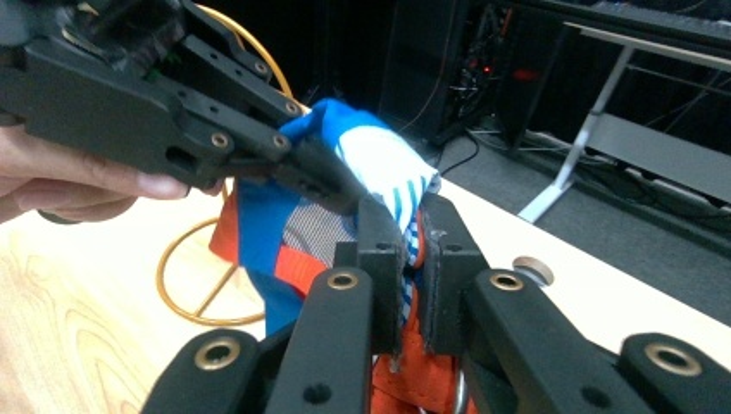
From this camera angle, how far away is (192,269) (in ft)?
1.312

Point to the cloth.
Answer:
(371, 156)

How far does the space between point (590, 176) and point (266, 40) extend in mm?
1609

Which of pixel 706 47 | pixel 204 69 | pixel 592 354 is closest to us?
pixel 592 354

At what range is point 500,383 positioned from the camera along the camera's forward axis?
6.5 cm

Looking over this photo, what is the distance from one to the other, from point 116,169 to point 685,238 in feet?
6.612

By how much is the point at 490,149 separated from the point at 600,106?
61.1 cm

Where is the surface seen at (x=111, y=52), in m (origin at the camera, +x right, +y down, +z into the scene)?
(-0.071, -0.043, 0.105)

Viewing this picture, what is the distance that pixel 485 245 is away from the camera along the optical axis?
0.479 meters

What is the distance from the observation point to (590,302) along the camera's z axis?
0.422m

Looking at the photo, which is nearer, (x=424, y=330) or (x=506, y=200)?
(x=424, y=330)

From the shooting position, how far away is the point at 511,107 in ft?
5.908

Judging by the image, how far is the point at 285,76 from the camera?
156.7cm

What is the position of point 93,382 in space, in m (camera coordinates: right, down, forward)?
(-0.218, 0.141, 0.300)

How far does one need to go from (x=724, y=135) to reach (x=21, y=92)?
6.654 ft

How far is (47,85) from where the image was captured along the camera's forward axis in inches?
3.71

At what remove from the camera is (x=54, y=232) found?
41.9 cm

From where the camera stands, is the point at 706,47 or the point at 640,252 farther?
the point at 640,252
